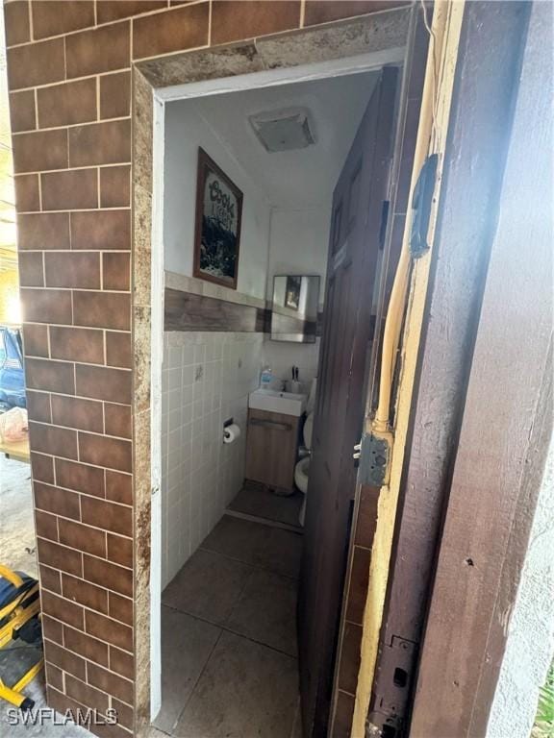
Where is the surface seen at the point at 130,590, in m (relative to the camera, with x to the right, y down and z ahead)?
(-0.45, 0.67, 0.87)

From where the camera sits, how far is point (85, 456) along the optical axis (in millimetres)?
845

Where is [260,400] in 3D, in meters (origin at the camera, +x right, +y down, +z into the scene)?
(-0.14, 0.26, 2.38)

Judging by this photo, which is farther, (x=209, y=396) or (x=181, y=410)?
(x=209, y=396)

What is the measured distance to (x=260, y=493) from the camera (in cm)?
242

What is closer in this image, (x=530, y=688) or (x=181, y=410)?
(x=530, y=688)

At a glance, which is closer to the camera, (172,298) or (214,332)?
(172,298)

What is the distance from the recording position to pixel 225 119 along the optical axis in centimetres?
139

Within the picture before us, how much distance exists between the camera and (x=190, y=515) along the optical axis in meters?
1.67

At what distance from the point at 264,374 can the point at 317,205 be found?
1.51m

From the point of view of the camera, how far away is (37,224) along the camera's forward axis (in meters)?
0.79

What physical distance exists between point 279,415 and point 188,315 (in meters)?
1.20

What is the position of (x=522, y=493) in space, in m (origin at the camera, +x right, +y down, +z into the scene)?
(0.23, 0.12, 0.27)

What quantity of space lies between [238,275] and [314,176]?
827mm

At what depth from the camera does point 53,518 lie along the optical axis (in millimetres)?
917

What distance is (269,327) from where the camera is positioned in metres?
2.60

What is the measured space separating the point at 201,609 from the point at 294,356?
73.7 inches

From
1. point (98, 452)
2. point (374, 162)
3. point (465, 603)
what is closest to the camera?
point (465, 603)

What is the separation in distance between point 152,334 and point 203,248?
0.87 m

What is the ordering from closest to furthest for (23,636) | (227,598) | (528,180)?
(528,180), (23,636), (227,598)

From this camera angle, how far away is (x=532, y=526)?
0.89ft

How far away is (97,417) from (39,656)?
1254 mm

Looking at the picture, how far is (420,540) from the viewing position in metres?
0.31
